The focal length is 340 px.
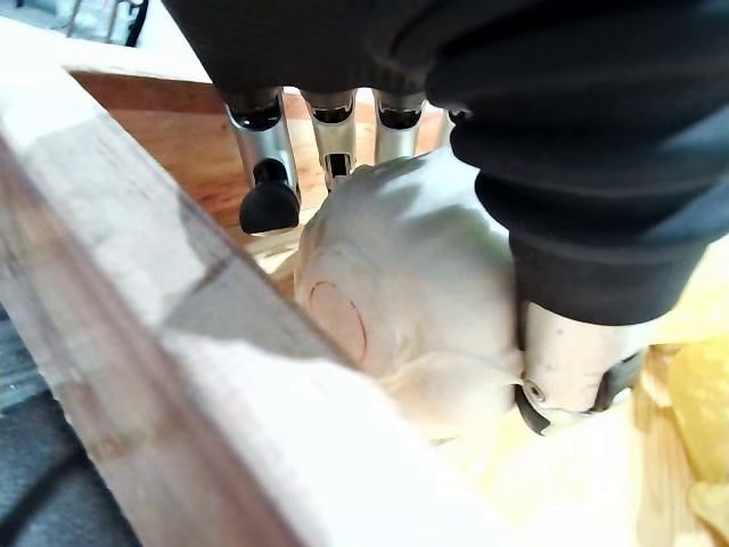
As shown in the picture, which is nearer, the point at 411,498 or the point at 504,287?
the point at 411,498

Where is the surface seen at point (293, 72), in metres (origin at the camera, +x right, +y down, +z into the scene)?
(-0.018, -0.048, 0.078)

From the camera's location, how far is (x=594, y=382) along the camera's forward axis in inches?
3.12

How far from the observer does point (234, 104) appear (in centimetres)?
10.2

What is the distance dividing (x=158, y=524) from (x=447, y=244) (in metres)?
0.094

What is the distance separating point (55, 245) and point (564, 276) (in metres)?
0.101

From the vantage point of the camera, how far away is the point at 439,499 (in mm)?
55

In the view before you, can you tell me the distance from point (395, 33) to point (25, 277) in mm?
105

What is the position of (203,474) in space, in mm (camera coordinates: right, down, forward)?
(-29, 32, 59)

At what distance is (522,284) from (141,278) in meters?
0.076

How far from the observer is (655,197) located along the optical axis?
5.2cm

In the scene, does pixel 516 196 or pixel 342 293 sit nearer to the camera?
pixel 516 196

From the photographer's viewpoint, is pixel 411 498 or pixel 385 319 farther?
pixel 385 319

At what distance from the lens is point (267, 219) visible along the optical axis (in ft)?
0.407

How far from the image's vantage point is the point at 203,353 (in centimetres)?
5.7

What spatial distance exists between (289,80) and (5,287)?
0.107 meters

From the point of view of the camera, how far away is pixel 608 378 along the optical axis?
0.256 ft

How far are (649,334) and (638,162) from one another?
1.73 inches

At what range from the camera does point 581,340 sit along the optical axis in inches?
2.87

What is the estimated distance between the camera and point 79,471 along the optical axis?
8.8 centimetres

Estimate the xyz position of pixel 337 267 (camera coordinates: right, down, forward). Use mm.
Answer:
(-10, -5, 94)
